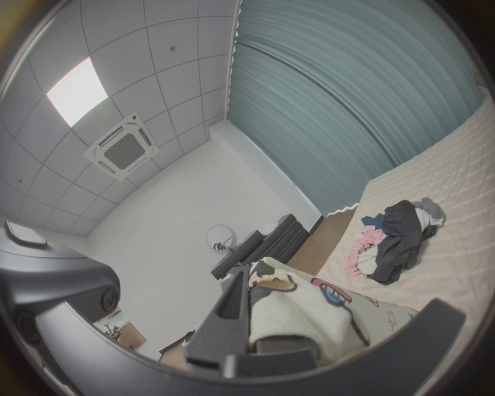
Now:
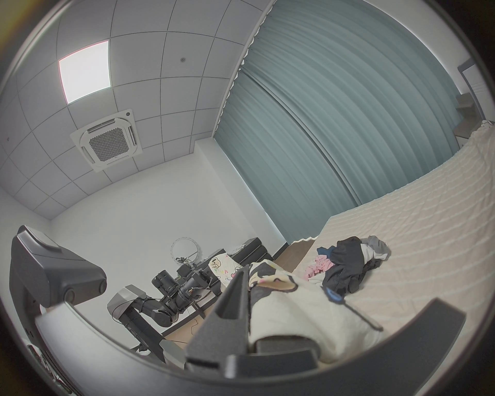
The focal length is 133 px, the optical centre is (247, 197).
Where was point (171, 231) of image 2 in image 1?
[204, 221]
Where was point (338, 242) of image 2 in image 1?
[387, 209]
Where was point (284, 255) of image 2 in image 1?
[321, 229]
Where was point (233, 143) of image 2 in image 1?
[249, 120]
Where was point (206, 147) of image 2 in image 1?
[222, 130]
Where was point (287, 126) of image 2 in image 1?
[303, 87]
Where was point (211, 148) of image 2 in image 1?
[227, 130]
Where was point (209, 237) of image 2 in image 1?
[241, 220]
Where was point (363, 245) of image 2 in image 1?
[417, 210]
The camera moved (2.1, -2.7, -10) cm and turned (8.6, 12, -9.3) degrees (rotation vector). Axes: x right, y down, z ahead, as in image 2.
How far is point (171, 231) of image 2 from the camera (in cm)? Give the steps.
In image 1: (204, 221)
Lens distortion: too large to triangulate
Depth ≈ 214.0 cm
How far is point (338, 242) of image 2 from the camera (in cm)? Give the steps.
In image 1: (387, 209)
Lens distortion: too large to triangulate
Depth ≈ 66.2 cm
